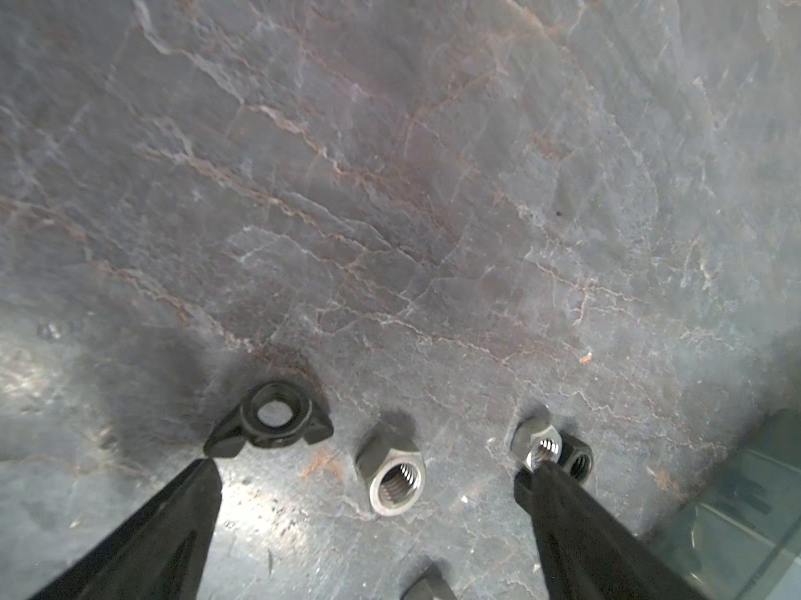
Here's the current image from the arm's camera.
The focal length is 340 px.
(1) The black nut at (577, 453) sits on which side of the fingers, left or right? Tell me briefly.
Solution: From what I can see, right.
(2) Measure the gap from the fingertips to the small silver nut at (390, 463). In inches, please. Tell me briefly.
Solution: The gap is 1in.
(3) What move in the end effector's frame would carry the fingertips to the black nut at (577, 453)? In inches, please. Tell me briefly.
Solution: Move the gripper 4in to the right, 2in down and 2in forward.
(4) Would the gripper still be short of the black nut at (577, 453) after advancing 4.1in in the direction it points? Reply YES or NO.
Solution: NO.
